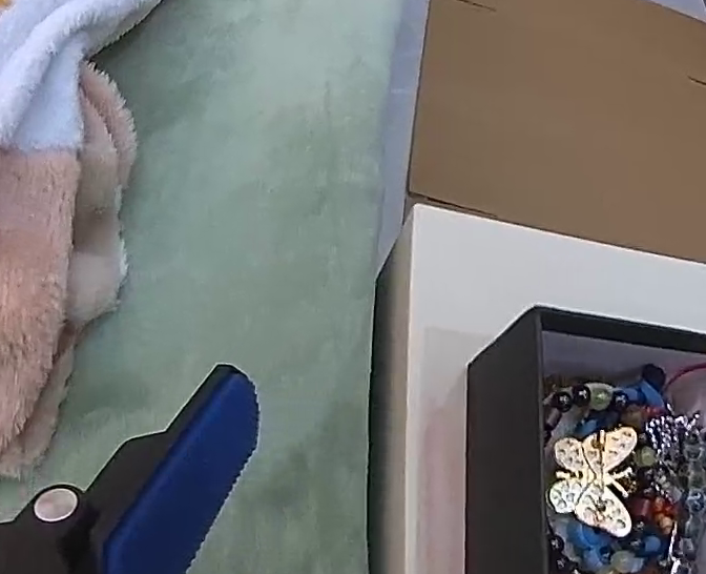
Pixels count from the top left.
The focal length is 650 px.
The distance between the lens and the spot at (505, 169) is 92 cm.
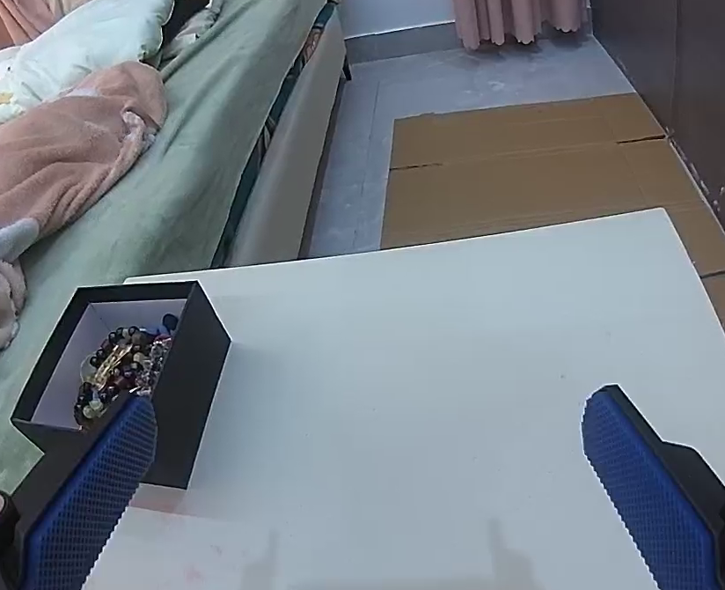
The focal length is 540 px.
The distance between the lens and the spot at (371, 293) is 38 cm.
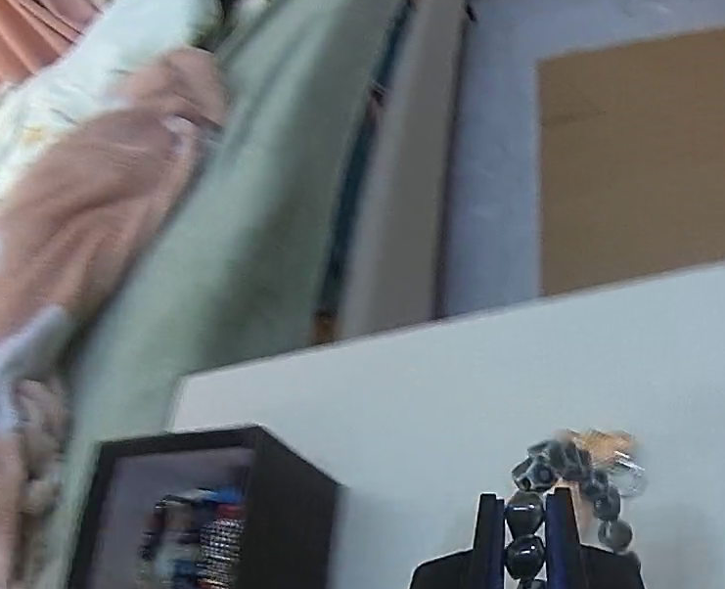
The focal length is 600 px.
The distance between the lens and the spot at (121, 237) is 51 cm.
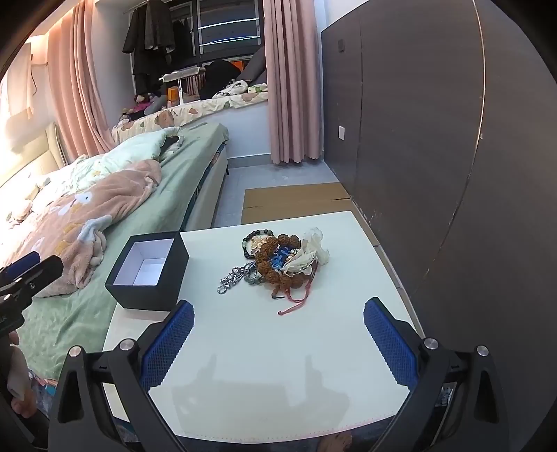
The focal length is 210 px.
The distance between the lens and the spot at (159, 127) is 150 cm.
